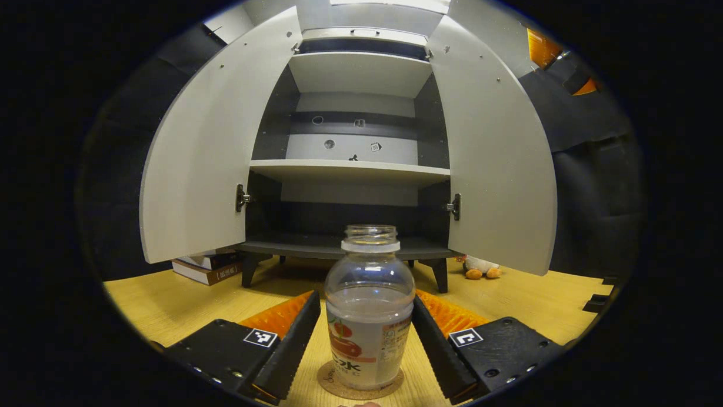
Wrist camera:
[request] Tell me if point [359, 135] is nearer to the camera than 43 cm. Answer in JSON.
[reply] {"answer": false}
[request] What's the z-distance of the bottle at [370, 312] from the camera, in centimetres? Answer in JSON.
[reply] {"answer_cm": 9.0}
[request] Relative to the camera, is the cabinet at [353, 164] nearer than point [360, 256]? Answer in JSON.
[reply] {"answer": false}
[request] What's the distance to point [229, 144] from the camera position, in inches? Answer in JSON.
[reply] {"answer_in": 10.1}
